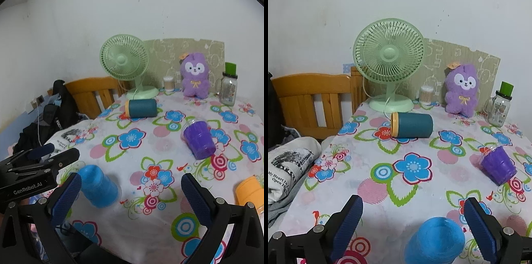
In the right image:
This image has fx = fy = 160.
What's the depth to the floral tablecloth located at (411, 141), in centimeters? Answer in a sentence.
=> From the viewpoint of this photo, the floral tablecloth located at (411, 141) is 41.6 cm away.
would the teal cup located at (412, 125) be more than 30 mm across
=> Yes.
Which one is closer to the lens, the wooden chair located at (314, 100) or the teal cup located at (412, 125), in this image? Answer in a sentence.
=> Between the wooden chair located at (314, 100) and the teal cup located at (412, 125), the one that comes first in depth is the teal cup.
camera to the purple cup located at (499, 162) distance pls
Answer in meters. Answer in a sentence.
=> From where the picture was taken, the purple cup located at (499, 162) is about 0.303 m away.
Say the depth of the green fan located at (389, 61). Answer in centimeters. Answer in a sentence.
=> The green fan located at (389, 61) lies at roughly 38.9 cm from the camera.
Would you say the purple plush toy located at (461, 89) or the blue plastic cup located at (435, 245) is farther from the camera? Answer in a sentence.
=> Between the purple plush toy located at (461, 89) and the blue plastic cup located at (435, 245), the object deeper in the scene is the purple plush toy.
